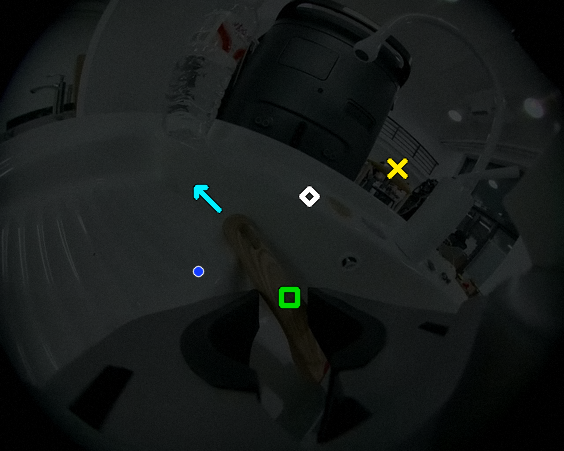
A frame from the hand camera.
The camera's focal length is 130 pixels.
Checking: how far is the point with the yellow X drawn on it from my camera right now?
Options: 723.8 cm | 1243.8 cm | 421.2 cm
421.2 cm
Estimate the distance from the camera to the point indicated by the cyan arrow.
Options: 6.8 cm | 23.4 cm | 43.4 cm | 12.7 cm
12.7 cm
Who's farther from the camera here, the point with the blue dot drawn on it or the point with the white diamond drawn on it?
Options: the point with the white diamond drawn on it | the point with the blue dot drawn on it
the point with the white diamond drawn on it
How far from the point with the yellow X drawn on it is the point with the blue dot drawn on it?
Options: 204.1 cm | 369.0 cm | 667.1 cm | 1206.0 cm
667.1 cm
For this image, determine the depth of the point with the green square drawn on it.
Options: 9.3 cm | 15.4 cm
9.3 cm
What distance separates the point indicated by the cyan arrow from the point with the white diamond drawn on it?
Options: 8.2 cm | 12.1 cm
12.1 cm
